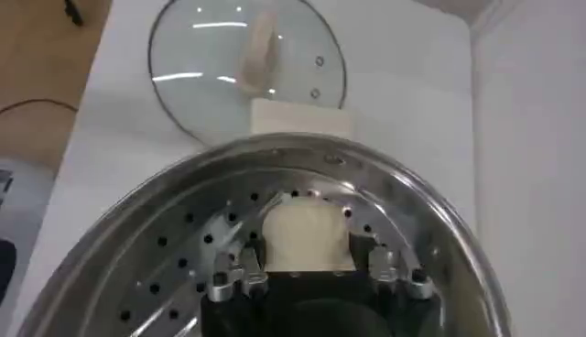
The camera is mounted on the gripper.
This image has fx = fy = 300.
What's the camera's distance to the spot at pixel (x=238, y=49) in millimeters?
About 440mm.
Tell me the distance from the viewpoint to the spot at pixel (x=538, y=177). Answer in millimeters.
Around 411mm.
Please estimate how far the spot at pixel (x=375, y=105) lies from the spot at pixel (x=501, y=223). Answer in millimeters.
Straight line: 265mm.
Find the depth of the spot at pixel (x=375, y=105). Answer in millimeters.
Close to 481mm.
If you stretched a string from the spot at pixel (x=235, y=146) straight to the spot at pixel (x=507, y=63), how long would it be in millimeters?
Approximately 524mm.
Is the spot at pixel (x=501, y=223) further back in the scene than the spot at pixel (x=155, y=309)?
Yes
What is the true 3D distance from the spot at pixel (x=155, y=309) to the spot at pixel (x=538, y=177) in millimeters?
approx 491mm
